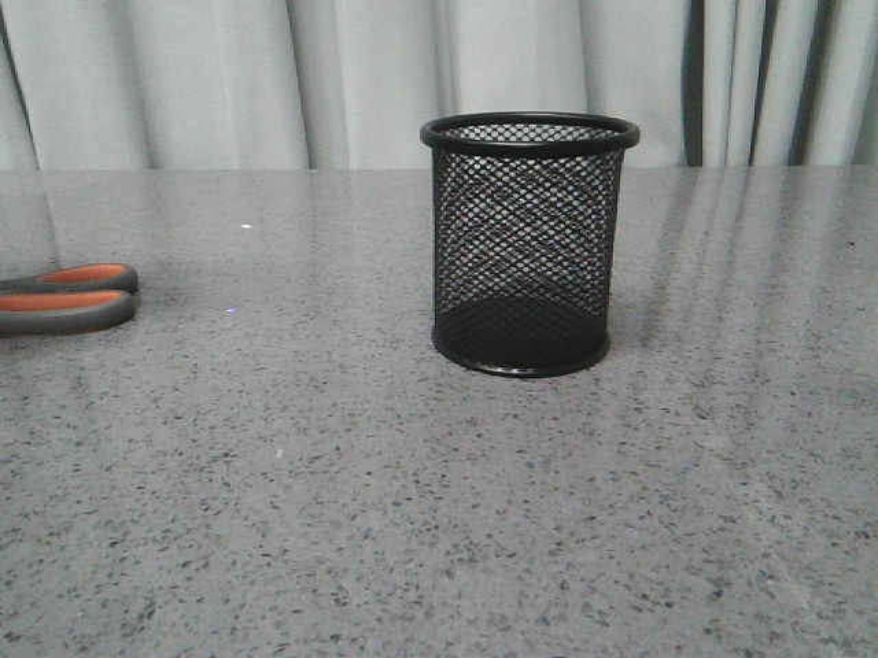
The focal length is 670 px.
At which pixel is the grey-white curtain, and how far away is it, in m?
(114, 84), 0.640 m
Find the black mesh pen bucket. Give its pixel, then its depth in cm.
(526, 252), 26.0 cm
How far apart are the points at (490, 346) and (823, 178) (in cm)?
56.8
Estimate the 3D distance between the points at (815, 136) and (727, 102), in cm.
11.1
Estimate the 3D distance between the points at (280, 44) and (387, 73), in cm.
10.3
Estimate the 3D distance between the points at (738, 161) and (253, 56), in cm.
48.8
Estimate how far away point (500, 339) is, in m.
0.28
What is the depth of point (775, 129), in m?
0.68
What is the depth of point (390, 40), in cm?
62.6
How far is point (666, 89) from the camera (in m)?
0.68
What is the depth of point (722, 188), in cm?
69.4
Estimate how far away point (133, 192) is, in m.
0.68
